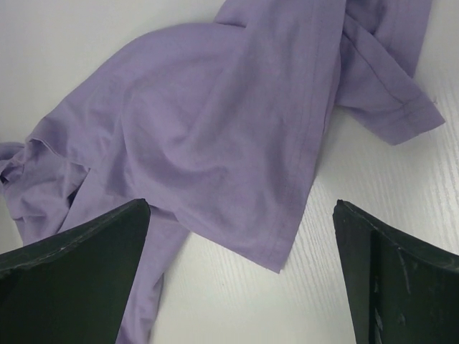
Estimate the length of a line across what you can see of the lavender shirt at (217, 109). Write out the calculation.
True span: about 20.9 cm
Endpoints: (158, 31), (300, 219)
Span in the image = sqrt((300 - 158)^2 + (219 - 31)^2) = 236 px
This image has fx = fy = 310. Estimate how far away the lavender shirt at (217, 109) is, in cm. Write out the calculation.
Distance = focal length * true span / span in the image = 310 * 20.9 / 236 = 27.5 cm
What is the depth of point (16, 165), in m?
0.403
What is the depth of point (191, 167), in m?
0.257
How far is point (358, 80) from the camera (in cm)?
20.3
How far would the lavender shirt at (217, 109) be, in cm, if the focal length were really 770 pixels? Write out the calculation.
Distance = focal length * true span / span in the image = 770 * 20.9 / 236 = 68.2 cm
